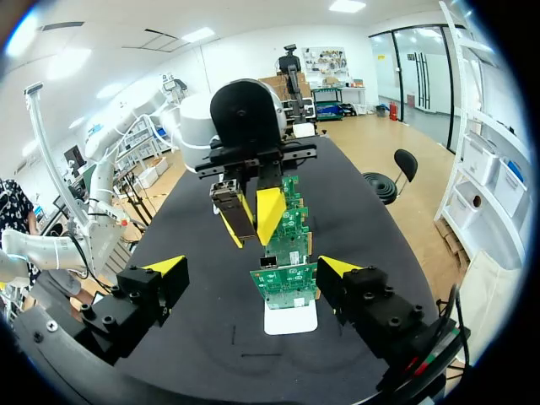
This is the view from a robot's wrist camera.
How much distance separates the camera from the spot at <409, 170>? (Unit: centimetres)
77cm

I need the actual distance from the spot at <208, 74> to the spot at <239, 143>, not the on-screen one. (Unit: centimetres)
431cm

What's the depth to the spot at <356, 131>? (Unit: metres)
2.73m

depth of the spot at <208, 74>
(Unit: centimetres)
329cm

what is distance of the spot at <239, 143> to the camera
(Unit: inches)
7in

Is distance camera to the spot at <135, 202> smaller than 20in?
no

